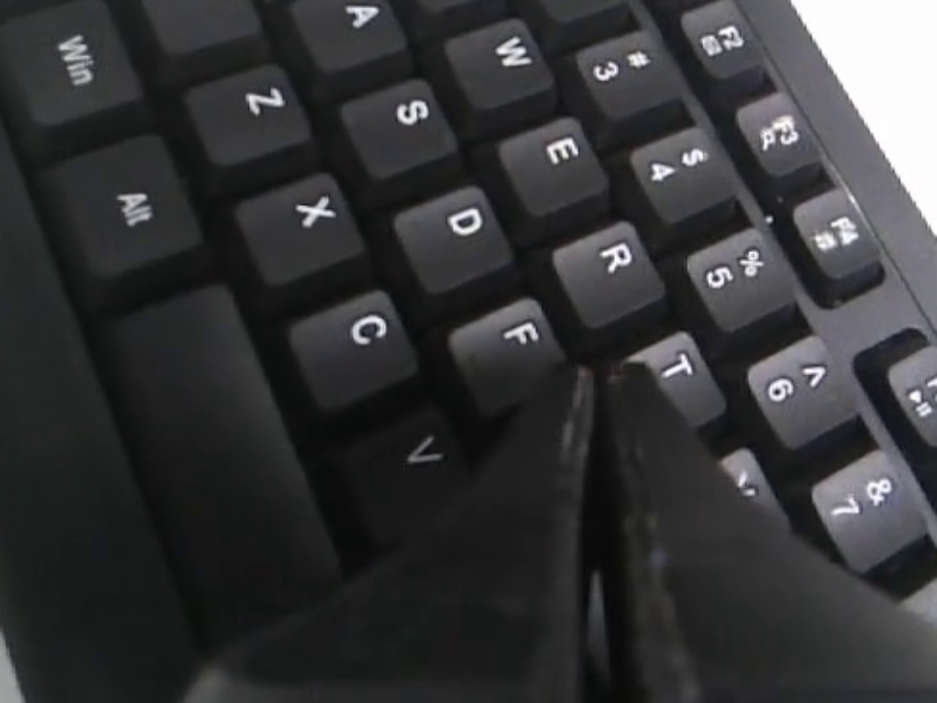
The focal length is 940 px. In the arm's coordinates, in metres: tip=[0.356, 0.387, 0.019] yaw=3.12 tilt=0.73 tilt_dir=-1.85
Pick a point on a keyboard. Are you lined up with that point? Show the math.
Keyboard: pixel (384, 106)
Spot straight below the gripper: (572, 487)
Gap right in the image ≈ -0.030 m
Gap up in the image ≈ 0.054 m
Image right, in the arm's axes = (cos(yaw), sin(yaw)) = (cos(3.12), sin(3.12)) = (-1.000, 0.022)
Image up, in the arm's axes = (-sin(yaw), cos(yaw)) = (-0.022, -1.000)
Move = gap right × image right + gap up × image up = -0.030 × (-1.000, 0.022) + 0.054 × (-0.022, -1.000) = (0.029, -0.055) m
New position = tip + move = (0.356, 0.387) + (0.029, -0.055) = (0.385, 0.332) m
Length of the move = √(0.029² + (-0.055)²) = 0.062 m
Lined up (within 0.02 m)? 0.062 ≥ 0.02, so no
